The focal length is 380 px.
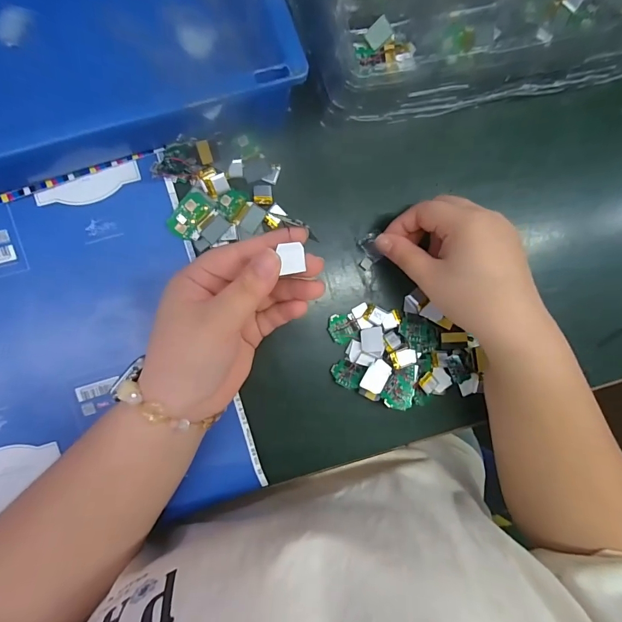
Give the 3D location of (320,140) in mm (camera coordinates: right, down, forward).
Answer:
(8, -141, 315)

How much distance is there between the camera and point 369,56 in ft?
0.896

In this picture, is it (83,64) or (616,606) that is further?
(83,64)

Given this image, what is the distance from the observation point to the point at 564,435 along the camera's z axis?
27.0 cm

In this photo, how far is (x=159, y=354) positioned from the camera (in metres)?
0.226

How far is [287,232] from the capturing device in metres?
0.223

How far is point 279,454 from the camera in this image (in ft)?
1.049

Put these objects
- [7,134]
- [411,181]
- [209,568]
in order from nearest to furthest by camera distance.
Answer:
[209,568], [7,134], [411,181]

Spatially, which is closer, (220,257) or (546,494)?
(220,257)

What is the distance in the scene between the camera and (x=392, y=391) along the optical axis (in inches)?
12.31

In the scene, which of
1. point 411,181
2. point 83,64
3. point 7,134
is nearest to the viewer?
point 7,134

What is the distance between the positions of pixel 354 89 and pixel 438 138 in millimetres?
110

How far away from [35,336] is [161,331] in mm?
128

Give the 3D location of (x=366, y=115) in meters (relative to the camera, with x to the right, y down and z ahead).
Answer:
(0.043, -0.152, 0.294)

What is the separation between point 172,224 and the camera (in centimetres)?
28.7

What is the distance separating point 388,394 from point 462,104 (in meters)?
0.245

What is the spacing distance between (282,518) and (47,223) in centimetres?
27.0

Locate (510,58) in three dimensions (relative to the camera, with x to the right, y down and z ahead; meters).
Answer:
(0.152, -0.192, 0.289)

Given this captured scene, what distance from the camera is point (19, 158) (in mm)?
279

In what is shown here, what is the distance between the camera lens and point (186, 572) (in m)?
0.209

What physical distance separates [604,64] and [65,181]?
0.438 meters

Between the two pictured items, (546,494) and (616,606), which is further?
(546,494)

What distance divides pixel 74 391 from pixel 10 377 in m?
0.045
